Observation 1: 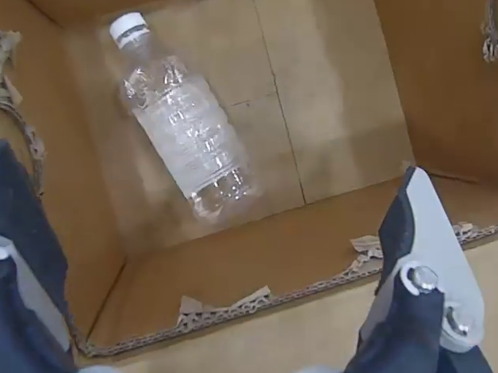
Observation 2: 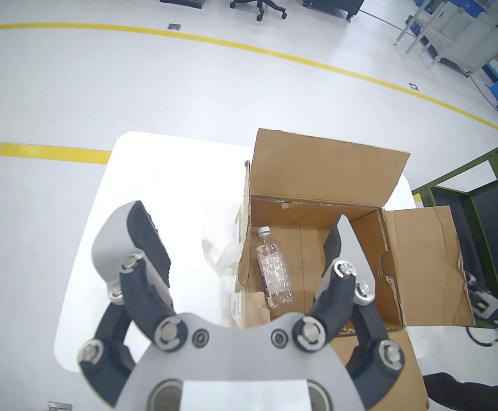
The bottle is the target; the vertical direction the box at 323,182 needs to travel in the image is down.
